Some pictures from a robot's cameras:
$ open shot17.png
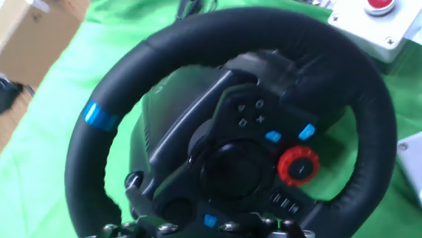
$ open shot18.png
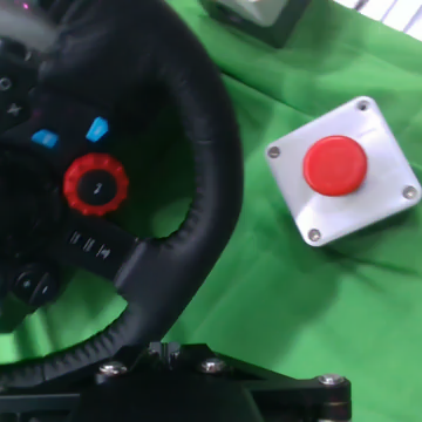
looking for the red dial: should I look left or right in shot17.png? Right
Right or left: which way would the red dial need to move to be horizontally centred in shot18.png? Right
